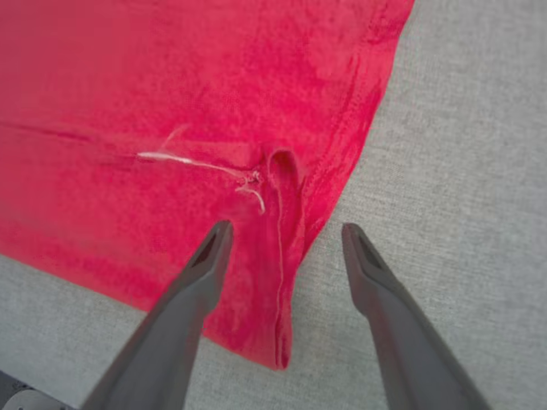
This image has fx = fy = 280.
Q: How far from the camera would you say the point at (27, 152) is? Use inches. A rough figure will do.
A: 6 in
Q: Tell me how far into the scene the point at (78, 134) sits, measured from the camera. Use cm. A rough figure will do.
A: 14 cm
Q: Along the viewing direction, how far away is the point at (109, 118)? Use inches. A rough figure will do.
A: 5 in
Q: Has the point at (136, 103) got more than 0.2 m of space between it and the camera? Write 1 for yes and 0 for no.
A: 0
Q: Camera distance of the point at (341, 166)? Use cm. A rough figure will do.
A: 13 cm
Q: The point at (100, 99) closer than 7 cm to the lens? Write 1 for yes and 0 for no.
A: 0
